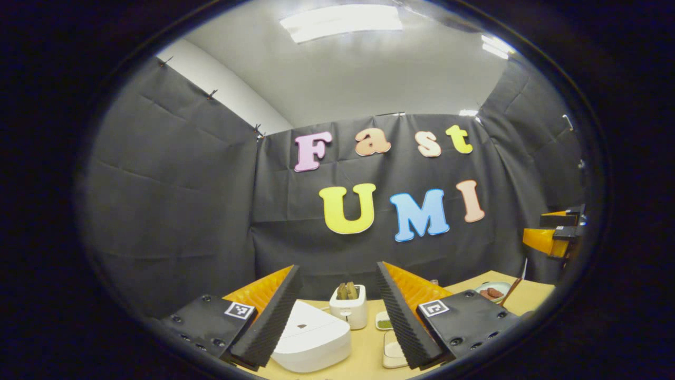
The 3D distance between point (461, 229) and point (294, 168) comes to 126.7 centimeters.
Looking through the camera, point (268, 295) is about 9.2 centimeters away.
The camera sees point (461, 229) at a depth of 81.4 centimeters.
In camera coordinates, point (461, 132) has a depth of 102.7 centimeters.
The image puts point (269, 84) at a depth of 215.8 centimeters.
